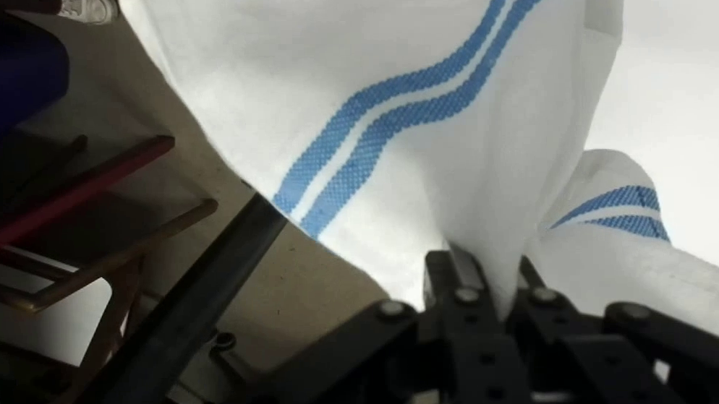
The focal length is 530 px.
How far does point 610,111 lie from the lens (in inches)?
20.07

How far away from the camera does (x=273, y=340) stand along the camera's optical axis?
193.0cm

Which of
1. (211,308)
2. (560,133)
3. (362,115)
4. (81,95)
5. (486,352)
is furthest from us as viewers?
(81,95)

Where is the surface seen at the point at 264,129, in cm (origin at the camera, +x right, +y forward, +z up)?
(-3.3, 18.7, 2.5)

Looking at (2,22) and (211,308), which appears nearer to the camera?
(211,308)

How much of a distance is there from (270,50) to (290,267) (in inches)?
62.41

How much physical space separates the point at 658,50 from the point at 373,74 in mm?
406

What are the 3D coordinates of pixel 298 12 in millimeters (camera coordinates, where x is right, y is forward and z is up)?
(-21, 182, 64)

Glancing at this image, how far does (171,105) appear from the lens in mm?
1518

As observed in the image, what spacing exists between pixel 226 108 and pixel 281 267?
5.218ft

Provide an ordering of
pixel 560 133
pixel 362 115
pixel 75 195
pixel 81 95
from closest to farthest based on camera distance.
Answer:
1. pixel 560 133
2. pixel 362 115
3. pixel 75 195
4. pixel 81 95

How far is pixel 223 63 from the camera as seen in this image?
0.621ft

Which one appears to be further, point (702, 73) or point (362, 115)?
point (702, 73)

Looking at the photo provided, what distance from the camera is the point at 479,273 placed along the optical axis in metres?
0.144

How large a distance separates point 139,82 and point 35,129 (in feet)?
1.420

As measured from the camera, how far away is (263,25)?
18.5 centimetres

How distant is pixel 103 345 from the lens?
3.990 feet

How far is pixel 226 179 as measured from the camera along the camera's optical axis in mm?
1615

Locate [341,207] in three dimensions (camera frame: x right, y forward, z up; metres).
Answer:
(-0.006, 0.180, -0.002)

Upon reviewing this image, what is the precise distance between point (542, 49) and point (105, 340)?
1.293 meters

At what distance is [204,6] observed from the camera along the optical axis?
0.622ft

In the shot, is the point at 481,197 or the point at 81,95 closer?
the point at 481,197

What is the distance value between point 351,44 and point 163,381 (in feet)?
0.504
